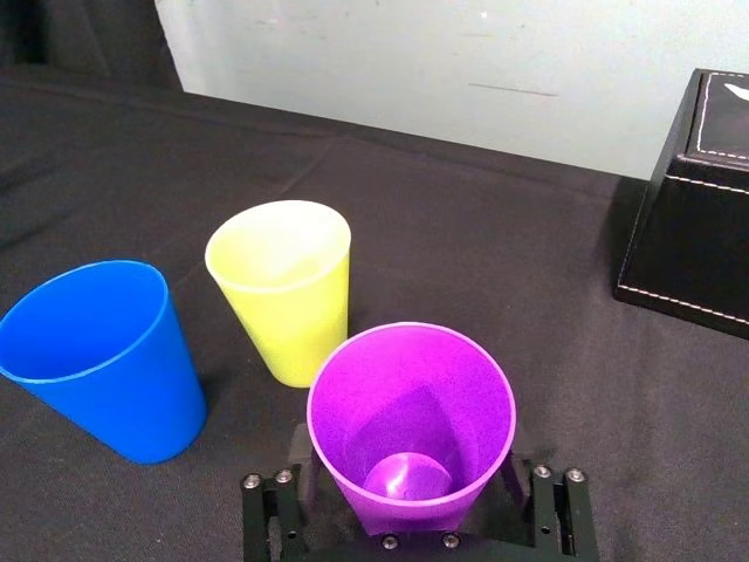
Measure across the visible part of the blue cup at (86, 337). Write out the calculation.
True size ~ 8.5 cm
Opposite edges: (65, 273), (126, 456)
Apparent size = sqrt((126 - 65)**2 + (456 - 273)**2) = 193 px
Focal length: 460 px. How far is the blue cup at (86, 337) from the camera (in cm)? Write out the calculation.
Depth = focal length * true size / apparent size = 460 * 8.5 / 193 = 20.3 cm
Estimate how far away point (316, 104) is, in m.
0.80
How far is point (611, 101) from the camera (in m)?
0.57
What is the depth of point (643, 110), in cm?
56.4
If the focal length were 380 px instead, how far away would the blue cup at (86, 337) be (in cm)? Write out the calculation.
Depth = focal length * true size / apparent size = 380 * 8.5 / 193 = 16.7 cm
